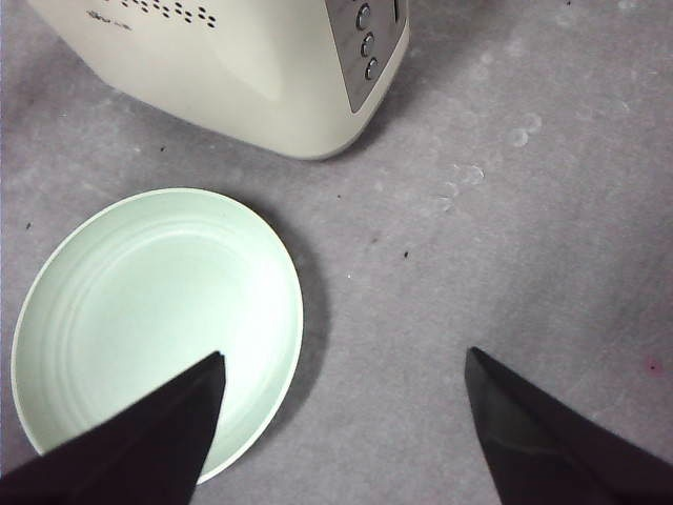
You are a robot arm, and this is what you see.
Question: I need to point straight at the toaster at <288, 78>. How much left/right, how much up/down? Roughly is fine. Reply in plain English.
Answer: The end effector points straight at the toaster at <288, 78> after shifting 31mm to the left and 66mm up.

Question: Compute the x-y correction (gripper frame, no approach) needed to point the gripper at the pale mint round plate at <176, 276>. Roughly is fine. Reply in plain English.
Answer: Aligning the claw with the pale mint round plate at <176, 276> in the tool frame takes 121mm to the left and 67mm down.

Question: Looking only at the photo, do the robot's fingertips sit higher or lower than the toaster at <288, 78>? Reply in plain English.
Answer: The robot's fingertips are lower in the photo.

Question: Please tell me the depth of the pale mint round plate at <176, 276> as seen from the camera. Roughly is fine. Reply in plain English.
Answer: In this image, the depth of the pale mint round plate at <176, 276> is roughly 338mm.

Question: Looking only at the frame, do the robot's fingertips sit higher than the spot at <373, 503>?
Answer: Yes.

